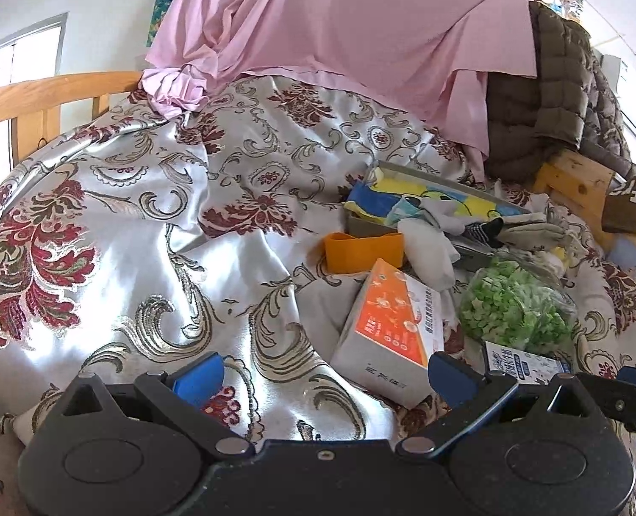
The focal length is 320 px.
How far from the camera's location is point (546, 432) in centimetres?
5.1

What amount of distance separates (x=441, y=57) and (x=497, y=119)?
0.337m

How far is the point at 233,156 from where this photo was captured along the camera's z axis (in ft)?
1.786

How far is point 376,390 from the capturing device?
0.725ft

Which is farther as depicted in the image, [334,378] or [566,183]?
[566,183]

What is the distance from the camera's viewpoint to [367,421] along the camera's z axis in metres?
0.181

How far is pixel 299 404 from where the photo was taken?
189mm

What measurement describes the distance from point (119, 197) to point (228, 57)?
0.814 metres

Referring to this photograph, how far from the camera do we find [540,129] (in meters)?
0.632

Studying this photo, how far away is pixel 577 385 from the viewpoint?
6.9 centimetres

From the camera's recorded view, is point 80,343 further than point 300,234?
No

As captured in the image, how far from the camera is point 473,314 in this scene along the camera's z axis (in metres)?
0.313

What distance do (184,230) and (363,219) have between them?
23.7cm

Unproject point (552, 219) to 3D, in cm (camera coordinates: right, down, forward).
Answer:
(48.2, -9.0, 52.1)

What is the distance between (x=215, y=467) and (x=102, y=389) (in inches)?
1.88

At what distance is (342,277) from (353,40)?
952mm

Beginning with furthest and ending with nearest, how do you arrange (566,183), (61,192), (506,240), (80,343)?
1. (566,183)
2. (506,240)
3. (61,192)
4. (80,343)

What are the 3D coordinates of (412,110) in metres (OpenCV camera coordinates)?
(0.320, -0.515, 0.979)

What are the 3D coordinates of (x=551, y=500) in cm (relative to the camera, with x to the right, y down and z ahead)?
(4.2, 4.2, 3.2)

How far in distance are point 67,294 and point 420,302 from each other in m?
0.289

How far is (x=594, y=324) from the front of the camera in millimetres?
290

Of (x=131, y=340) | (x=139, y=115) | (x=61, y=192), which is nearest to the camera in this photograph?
(x=131, y=340)
